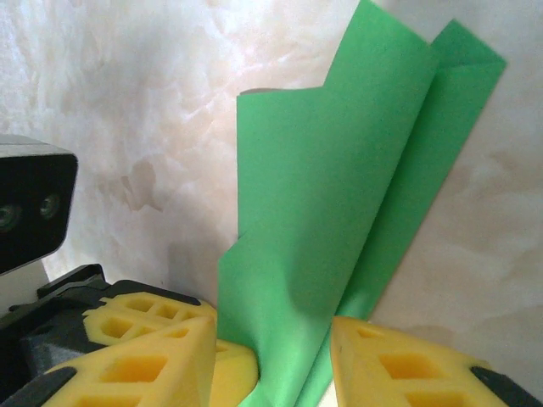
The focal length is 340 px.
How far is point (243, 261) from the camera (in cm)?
13.0
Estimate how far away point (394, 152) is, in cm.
8.2
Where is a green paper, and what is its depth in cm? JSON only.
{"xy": [470, 69], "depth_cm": 7.1}
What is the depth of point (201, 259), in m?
0.151
